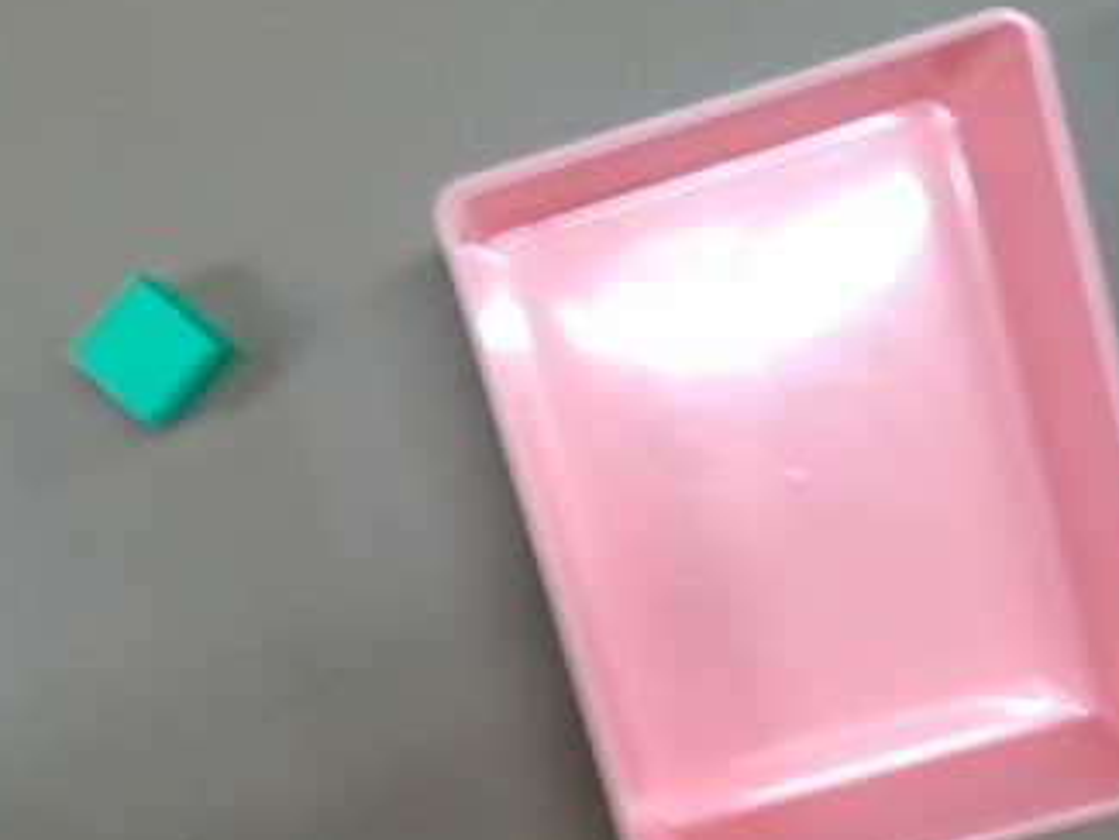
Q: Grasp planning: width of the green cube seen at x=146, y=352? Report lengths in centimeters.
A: About 5 centimeters.
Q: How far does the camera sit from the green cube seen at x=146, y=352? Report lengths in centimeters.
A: About 59 centimeters.
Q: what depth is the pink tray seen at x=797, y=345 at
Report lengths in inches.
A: About 25 inches.
